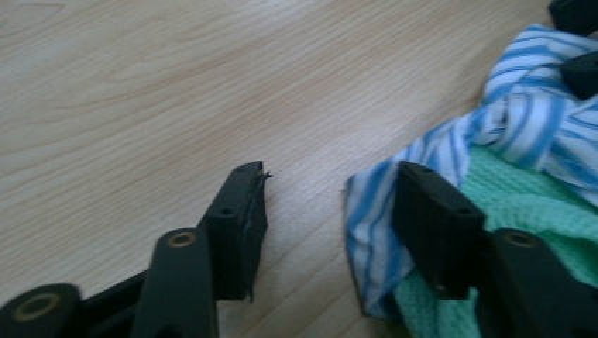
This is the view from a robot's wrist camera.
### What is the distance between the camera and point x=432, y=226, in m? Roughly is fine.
0.07 metres

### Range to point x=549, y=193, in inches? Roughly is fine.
3 inches

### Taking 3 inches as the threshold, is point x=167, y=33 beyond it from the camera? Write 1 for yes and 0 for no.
1

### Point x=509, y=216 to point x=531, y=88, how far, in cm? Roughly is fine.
6 centimetres

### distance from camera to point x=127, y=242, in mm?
105 millimetres

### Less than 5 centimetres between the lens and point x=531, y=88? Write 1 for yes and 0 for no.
0

